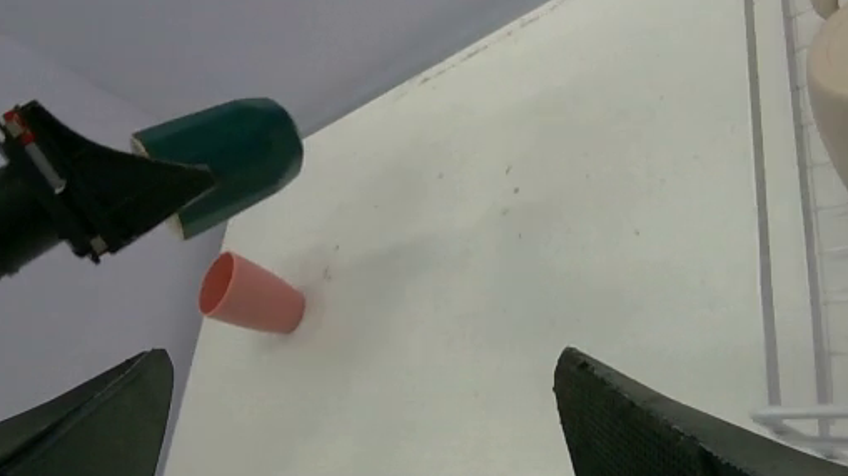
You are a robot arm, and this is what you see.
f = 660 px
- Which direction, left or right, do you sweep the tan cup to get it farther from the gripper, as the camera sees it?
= right
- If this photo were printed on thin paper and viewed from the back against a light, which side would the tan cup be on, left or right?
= left
